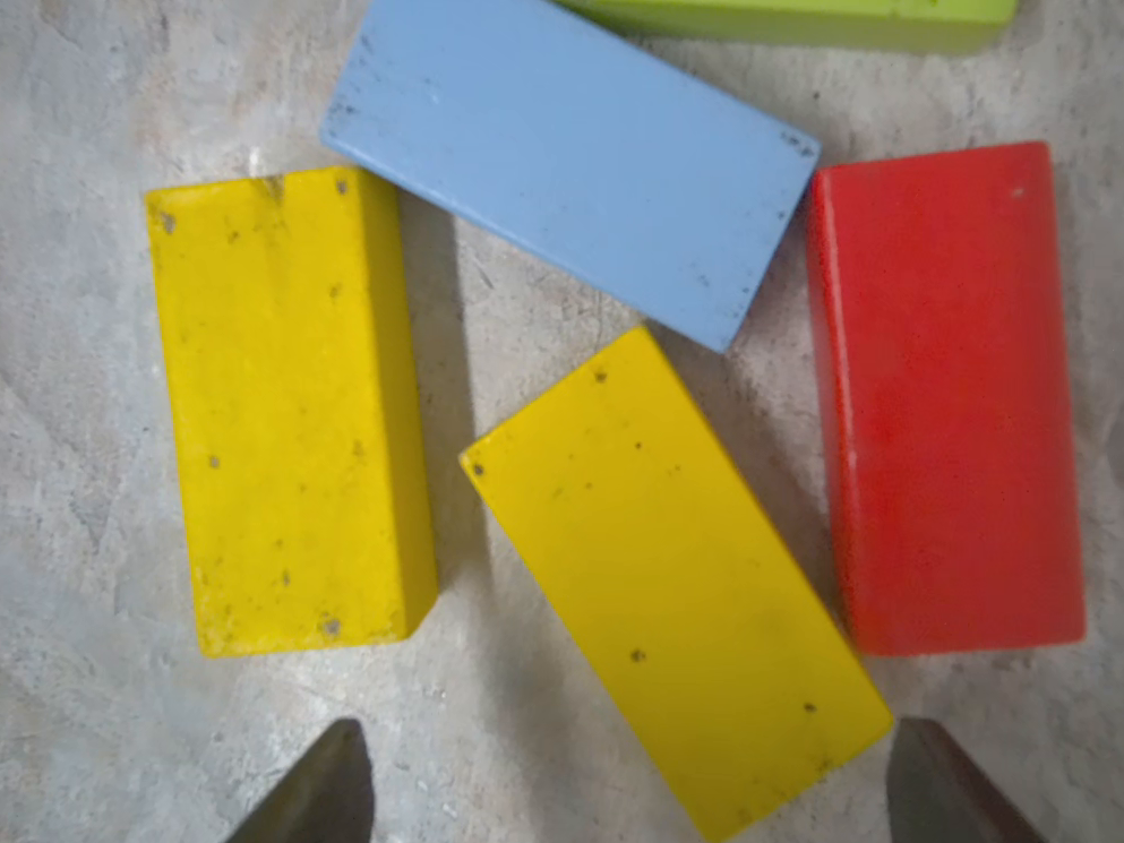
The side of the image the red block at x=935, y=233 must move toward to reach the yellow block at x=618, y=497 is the left.
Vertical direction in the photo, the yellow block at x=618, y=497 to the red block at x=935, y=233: up.
